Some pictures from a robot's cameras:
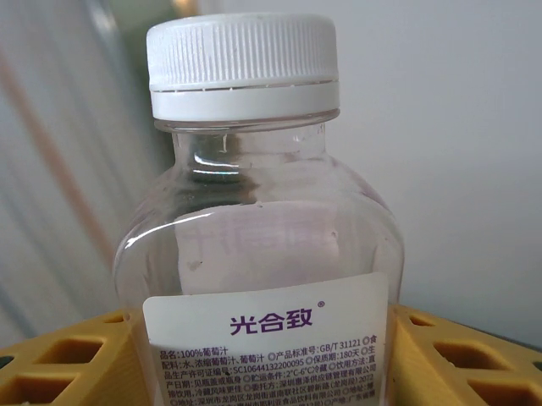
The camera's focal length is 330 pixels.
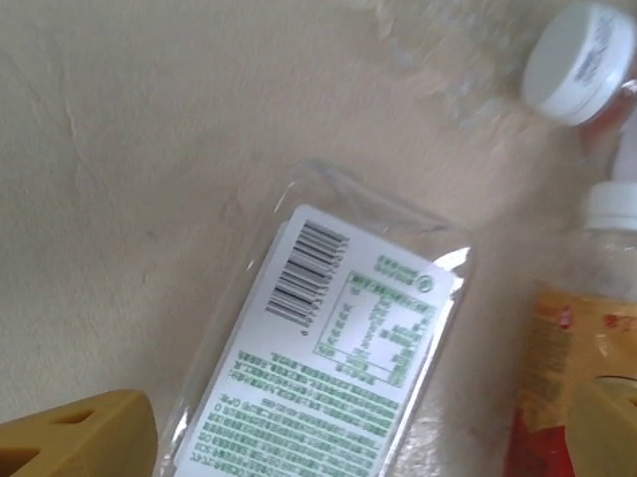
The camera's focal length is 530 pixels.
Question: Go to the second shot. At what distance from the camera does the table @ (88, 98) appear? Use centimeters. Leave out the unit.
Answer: 17.9

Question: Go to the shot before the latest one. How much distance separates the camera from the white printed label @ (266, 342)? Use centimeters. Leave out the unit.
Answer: 6.8

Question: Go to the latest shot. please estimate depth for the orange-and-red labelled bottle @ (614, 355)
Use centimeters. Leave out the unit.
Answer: 15.0

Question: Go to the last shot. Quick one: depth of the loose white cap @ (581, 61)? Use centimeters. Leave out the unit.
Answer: 16.0

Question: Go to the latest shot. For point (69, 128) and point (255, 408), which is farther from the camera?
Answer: point (69, 128)

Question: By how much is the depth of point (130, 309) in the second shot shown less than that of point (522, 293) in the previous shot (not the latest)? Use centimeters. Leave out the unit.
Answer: 39.3

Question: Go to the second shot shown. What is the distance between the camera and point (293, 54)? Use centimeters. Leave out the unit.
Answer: 18.8

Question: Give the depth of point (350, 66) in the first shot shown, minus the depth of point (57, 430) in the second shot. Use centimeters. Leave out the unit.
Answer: 48.6

